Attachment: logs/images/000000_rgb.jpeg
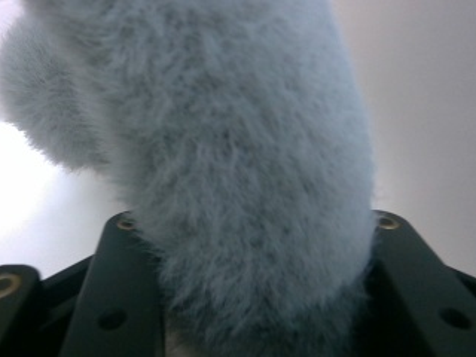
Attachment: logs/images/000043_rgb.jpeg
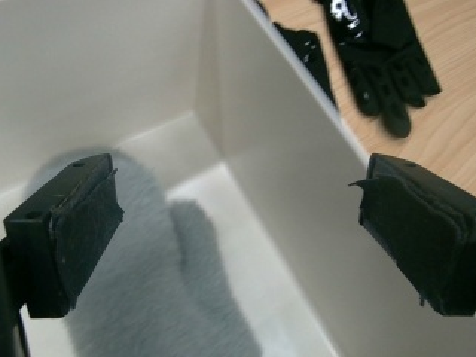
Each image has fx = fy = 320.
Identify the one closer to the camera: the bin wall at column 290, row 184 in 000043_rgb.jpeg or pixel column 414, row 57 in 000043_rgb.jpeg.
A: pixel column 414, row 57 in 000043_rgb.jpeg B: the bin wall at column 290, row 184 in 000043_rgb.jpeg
B
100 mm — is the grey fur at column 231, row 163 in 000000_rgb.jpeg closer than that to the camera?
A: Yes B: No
A
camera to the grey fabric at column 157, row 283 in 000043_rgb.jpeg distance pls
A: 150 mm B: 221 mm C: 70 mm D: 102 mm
B
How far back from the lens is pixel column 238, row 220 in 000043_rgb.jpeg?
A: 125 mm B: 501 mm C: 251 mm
C
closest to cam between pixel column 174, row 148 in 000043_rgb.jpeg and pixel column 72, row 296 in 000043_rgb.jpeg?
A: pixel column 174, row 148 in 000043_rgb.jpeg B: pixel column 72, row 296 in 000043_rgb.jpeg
B
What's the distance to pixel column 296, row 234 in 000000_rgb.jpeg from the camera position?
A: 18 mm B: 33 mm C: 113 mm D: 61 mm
D
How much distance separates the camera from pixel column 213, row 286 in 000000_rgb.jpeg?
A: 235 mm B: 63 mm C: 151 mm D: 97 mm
B
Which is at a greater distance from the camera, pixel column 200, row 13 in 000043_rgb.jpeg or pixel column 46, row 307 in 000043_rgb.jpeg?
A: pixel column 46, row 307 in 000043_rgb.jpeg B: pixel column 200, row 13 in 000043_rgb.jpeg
B
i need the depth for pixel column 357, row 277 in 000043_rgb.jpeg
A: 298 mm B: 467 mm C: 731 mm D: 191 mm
D
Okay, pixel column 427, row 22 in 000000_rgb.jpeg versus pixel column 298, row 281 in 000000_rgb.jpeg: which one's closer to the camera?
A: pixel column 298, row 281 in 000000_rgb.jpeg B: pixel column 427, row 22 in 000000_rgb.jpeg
A
